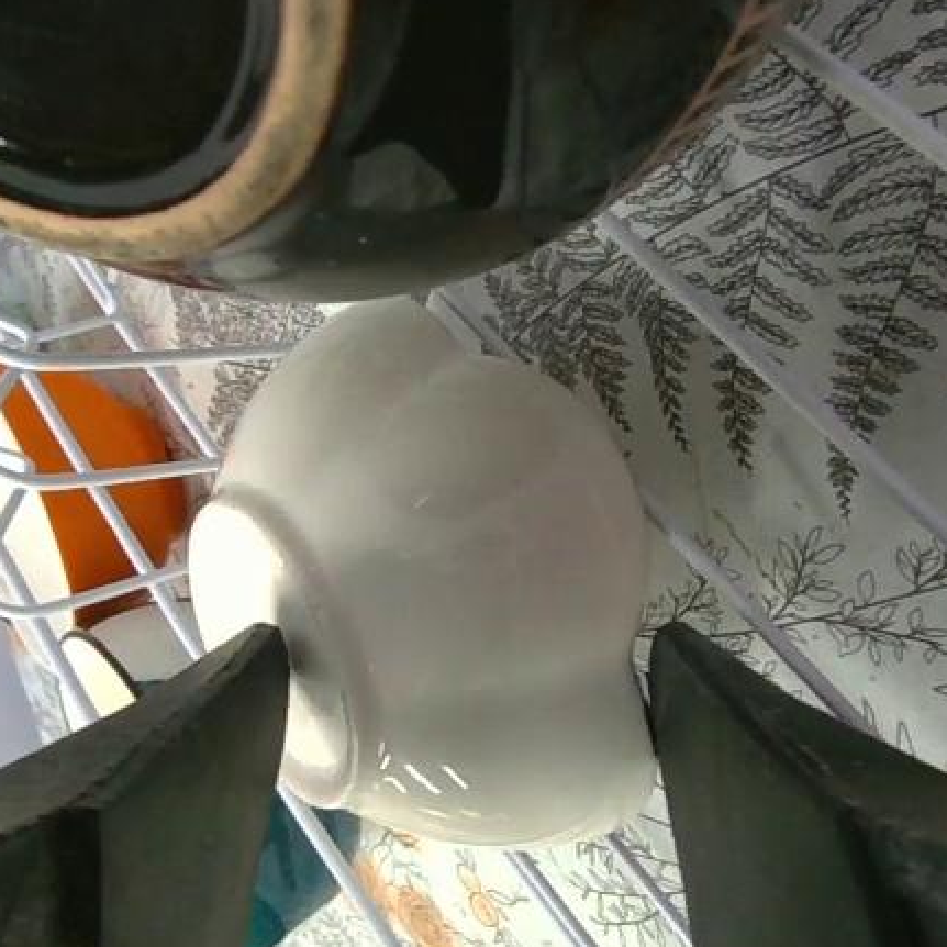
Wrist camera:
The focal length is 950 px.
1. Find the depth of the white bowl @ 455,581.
5.1 inches.
